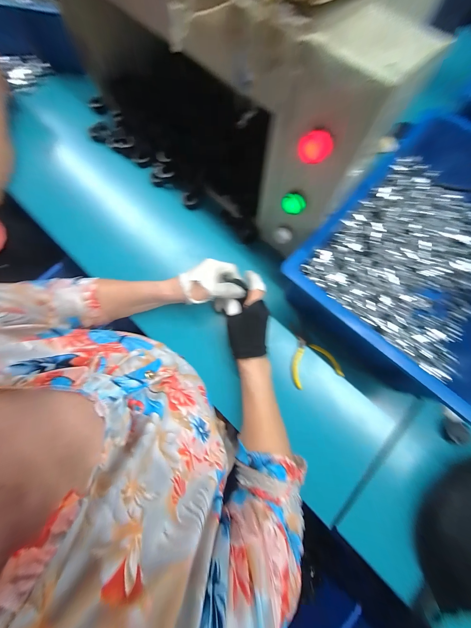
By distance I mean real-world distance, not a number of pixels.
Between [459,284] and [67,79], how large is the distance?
106.0 centimetres

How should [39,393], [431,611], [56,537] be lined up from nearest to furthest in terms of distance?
[56,537], [39,393], [431,611]

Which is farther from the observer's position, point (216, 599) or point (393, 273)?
point (393, 273)

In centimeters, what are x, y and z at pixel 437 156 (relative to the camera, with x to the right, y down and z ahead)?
(38.7, -30.2, 40.0)

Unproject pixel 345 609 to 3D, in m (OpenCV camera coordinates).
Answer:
(0.354, 0.947, 0.668)

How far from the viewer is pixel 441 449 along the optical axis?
0.340 meters

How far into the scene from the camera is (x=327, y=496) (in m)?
0.343

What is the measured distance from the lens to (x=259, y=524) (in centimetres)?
21.9

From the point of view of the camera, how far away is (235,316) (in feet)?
1.078

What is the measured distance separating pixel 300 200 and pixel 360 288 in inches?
6.98

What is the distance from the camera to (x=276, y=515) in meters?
0.242

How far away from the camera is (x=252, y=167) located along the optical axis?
40.8 centimetres

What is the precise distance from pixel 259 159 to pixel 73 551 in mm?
524

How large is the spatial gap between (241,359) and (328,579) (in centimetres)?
108.1

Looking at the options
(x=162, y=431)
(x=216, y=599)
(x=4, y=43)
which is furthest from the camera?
(x=4, y=43)

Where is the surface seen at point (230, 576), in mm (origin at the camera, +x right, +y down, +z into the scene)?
(-4, 205, 162)

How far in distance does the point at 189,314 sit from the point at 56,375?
0.258 meters

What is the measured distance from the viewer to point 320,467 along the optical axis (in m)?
0.382

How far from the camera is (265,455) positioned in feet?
0.921

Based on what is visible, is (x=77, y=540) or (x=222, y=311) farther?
(x=222, y=311)

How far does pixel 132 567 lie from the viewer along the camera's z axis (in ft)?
0.409

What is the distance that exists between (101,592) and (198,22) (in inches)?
18.28

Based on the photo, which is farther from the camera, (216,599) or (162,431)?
(162,431)
